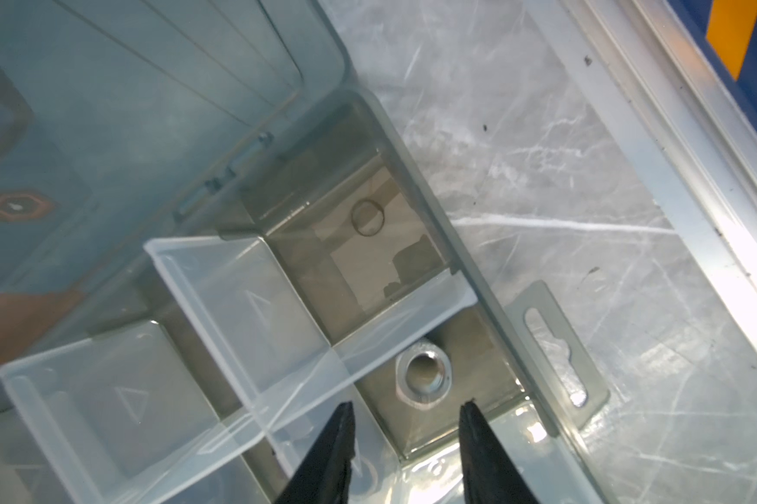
[request] How much left-right adjustment before the fingers are lined up with the grey organizer box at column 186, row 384? Use meters.
[reply] Left by 0.112 metres.
[request] Estimate how much forward motion is left before the fingertips come level with the grey organizer box. Use meters.
[reply] 0.040 metres.
